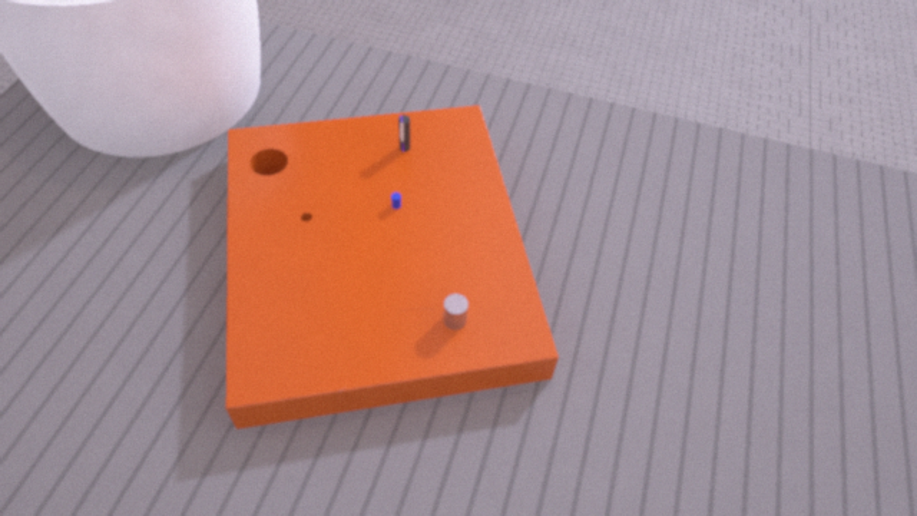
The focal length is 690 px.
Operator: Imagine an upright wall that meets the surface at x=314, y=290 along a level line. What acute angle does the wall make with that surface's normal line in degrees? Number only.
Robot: 0
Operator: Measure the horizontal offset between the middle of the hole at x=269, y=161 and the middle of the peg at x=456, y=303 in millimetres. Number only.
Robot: 129
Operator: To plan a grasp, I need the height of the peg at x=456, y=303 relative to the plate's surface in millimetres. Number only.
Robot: 13
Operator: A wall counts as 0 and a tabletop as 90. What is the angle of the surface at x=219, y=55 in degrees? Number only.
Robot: 5
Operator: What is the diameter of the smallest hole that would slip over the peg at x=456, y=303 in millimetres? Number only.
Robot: 10
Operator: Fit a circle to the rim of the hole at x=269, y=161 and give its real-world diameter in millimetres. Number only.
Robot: 19
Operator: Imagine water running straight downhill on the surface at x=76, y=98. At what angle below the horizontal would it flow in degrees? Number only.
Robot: 85
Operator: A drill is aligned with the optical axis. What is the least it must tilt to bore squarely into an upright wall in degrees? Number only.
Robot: 53
